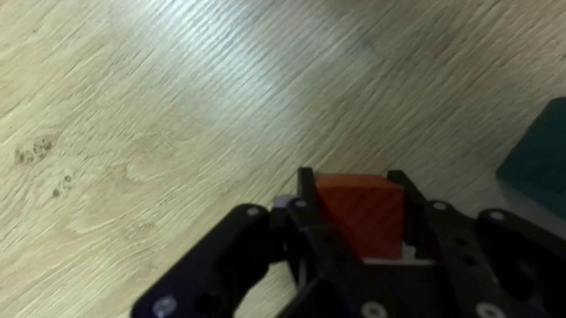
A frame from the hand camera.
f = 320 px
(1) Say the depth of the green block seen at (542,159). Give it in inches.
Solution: 5.8 in from the camera.
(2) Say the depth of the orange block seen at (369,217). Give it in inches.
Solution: 5.5 in from the camera.
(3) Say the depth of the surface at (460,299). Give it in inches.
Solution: 2.9 in from the camera.
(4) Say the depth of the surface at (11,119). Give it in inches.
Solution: 7.5 in from the camera.
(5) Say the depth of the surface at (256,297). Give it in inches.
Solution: 7.4 in from the camera.
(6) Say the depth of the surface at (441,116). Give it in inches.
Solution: 6.8 in from the camera.
